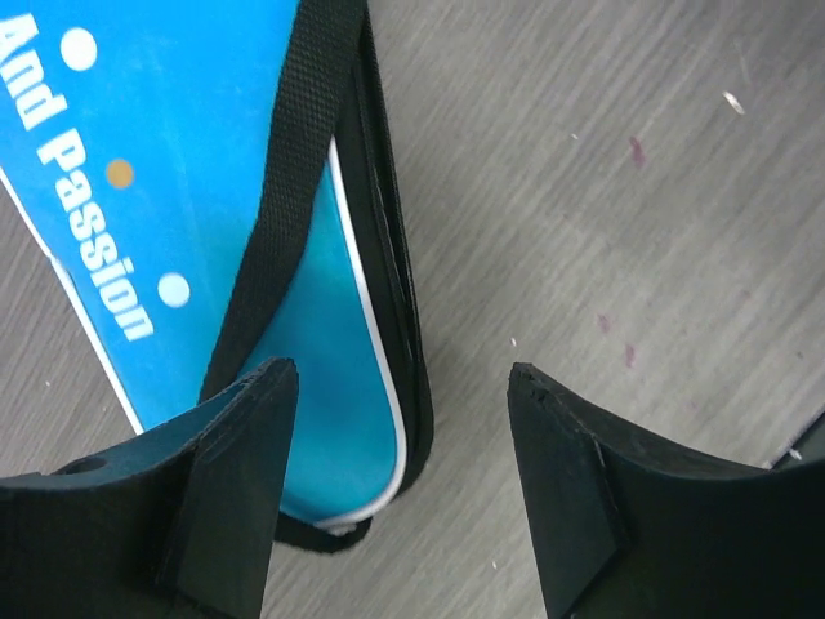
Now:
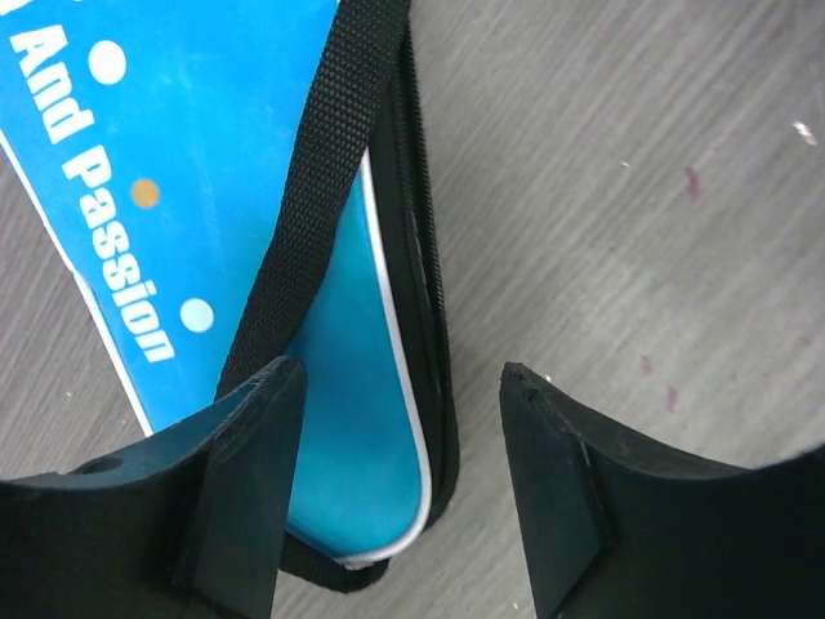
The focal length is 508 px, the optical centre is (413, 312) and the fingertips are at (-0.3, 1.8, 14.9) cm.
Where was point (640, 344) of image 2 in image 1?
[597, 305]
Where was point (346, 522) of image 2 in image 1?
[327, 485]
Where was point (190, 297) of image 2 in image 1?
[167, 272]
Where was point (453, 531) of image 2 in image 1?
[431, 496]
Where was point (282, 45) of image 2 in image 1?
[250, 32]
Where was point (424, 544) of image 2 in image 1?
[405, 511]
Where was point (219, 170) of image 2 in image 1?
[192, 151]
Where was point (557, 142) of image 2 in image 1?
[511, 118]
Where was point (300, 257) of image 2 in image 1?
[280, 241]
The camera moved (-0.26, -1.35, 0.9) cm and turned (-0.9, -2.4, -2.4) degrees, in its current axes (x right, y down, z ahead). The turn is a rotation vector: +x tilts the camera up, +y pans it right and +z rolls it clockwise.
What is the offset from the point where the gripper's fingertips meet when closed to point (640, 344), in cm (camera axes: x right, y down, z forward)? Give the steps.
Match in image 1: (597, 305)
Lens distortion: small
Without the rotation = (597, 305) rotated by (0.9, 2.4, 2.4) degrees = (622, 305)
Shift in y = 305 - 344 = -39 px
Pixels from centre = 305 - 312 = -7 px
Depth = (focal length * move down - pixels from centre * move ahead) / shift = (508 * (-1.35) - (-7) * 0.9) / (-39) = (-685.8 - (-6.3)) / (-39) = -679.5 / (-39) = 17.4 cm
Right of the camera = (x - centre x) * depth / focal length = (640 - 413) * 17.4 / 508 = 7.8 cm
Down from the camera = (y - centre y) * depth / focal length = (344 - 312) * 17.4 / 508 = 1.1 cm
From the fingertips = (right, down, depth) - fingertips = (7.8, 1.1, 17.4) - (-0.3, 1.8, 14.9) = (8.1, -0.7, 2.5) cm
Would closing now pinch that exact spot? no
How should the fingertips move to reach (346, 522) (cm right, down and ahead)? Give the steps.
Match in image 1: (327, 485)
Lens distortion: small
Without the rotation = (327, 485) rotated by (0.9, 2.4, 2.4) degrees = (342, 472)
Shift in y = 472 - 522 = -50 px
Pixels from centre = 472 - 312 = 160 px
Depth = (focal length * move down - pixels from centre * move ahead) / shift = (508 * (-1.35) - 160 * 0.9) / (-50) = (-685.8 - 144) / (-50) = -829.8 / (-50) = 16.6 cm
Right of the camera = (x - centre x) * depth / focal length = (346 - 413) * 16.6 / 508 = -2.2 cm
Down from the camera = (y - centre y) * depth / focal length = (522 - 312) * 16.6 / 508 = 6.9 cm
From the fingertips = (right, down, depth) - fingertips = (-2.2, 6.9, 16.6) - (-0.3, 1.8, 14.9) = (-1.9, 5.1, 1.7) cm
Would closing now pinch that exact spot? no
